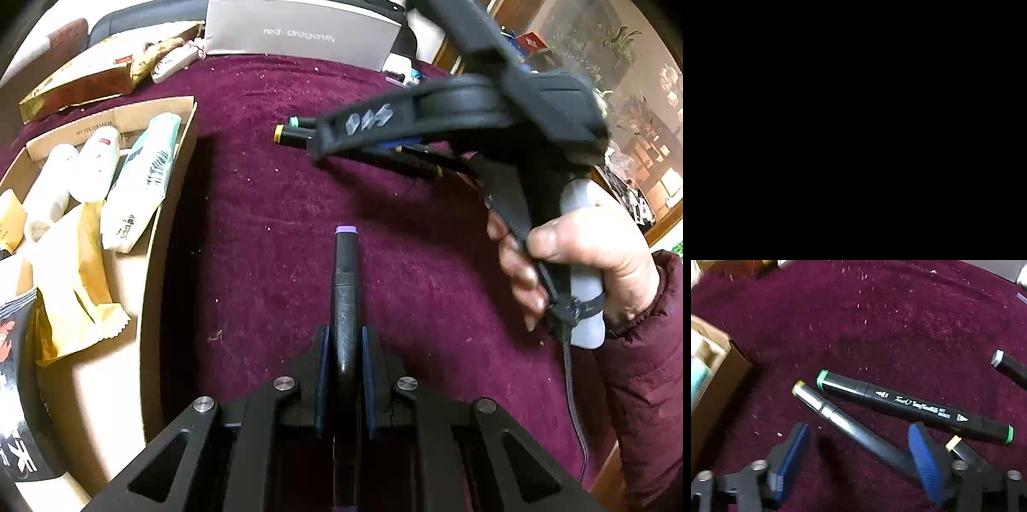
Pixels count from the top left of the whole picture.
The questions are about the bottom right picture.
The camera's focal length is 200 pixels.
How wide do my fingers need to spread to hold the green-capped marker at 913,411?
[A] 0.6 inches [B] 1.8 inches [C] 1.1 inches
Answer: [A]
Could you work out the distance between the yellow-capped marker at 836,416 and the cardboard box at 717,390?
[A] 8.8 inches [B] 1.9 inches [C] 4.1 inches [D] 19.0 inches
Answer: [C]
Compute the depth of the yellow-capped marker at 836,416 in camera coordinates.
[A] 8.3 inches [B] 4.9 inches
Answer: [B]
